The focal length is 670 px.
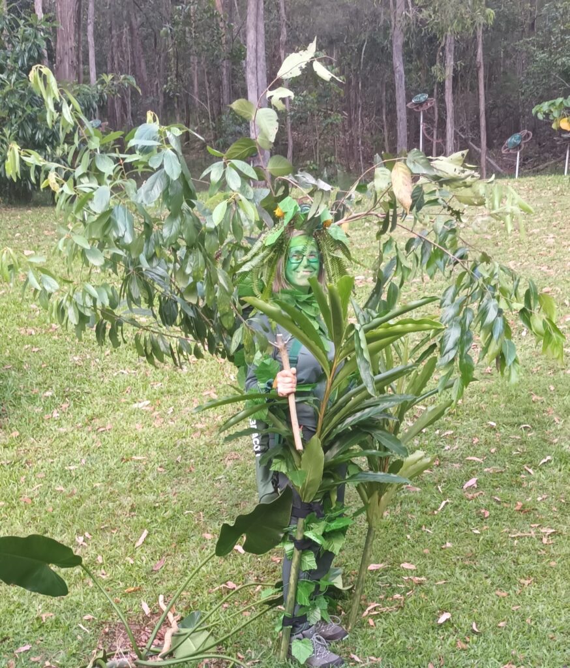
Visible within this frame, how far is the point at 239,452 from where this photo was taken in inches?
176

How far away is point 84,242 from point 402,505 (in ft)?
7.93

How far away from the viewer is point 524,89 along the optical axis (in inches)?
794

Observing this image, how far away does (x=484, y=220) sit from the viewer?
7.30 ft

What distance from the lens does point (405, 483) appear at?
7.98ft

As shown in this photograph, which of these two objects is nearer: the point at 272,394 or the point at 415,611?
the point at 272,394

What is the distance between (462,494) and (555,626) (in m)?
1.08

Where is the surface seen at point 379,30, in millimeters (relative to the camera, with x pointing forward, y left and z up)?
(20500, -2874, 9240)

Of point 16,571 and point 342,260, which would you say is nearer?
point 16,571

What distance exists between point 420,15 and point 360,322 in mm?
17484

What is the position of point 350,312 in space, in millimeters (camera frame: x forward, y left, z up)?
(5117, -499, 161)

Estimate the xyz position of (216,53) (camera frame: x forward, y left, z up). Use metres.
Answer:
(20.03, 2.05, 8.35)

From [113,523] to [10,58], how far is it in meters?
9.95

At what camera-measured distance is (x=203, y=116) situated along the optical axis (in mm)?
23094

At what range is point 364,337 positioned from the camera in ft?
6.32

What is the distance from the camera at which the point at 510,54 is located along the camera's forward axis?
21312 mm

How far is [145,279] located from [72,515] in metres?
1.77

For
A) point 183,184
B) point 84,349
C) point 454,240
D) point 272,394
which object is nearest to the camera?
point 183,184

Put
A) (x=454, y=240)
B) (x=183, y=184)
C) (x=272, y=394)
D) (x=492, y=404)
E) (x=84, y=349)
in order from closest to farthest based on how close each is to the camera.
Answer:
(x=183, y=184) → (x=272, y=394) → (x=454, y=240) → (x=492, y=404) → (x=84, y=349)

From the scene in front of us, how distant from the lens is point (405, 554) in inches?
131

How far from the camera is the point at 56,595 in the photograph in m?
2.06

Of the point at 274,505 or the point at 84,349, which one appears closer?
the point at 274,505

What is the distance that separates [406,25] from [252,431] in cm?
1869
